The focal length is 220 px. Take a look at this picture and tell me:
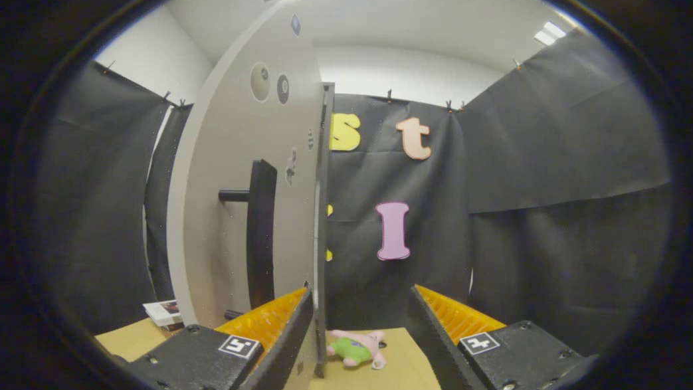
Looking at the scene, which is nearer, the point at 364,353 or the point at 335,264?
the point at 364,353

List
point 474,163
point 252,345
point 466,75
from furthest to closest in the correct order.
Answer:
point 466,75
point 474,163
point 252,345

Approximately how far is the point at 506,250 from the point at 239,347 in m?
1.04

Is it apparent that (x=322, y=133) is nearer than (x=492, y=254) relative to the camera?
Yes

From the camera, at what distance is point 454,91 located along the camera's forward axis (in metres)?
1.37

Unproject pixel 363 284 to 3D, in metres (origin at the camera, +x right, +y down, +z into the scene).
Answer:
(0.079, 0.494, 0.965)

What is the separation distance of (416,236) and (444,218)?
177 mm

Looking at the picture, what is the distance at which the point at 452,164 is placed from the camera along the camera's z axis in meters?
1.06

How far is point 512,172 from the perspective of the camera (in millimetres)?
724

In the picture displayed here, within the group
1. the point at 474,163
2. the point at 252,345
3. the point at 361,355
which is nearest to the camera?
the point at 252,345

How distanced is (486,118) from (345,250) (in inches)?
41.18

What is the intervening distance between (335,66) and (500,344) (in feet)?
6.16

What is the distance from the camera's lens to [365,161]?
41.93 inches

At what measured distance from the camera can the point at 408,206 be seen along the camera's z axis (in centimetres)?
102.6

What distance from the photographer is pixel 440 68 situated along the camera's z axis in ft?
4.69

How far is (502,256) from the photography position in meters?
0.76

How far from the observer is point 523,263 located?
639 mm

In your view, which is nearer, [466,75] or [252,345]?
[252,345]

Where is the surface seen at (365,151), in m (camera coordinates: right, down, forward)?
(0.092, -0.250, 1.074)

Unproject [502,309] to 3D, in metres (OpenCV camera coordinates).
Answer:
(0.721, 0.583, 0.668)

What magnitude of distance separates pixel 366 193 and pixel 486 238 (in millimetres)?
640

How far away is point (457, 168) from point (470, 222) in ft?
1.08

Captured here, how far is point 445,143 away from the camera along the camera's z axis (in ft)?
3.54
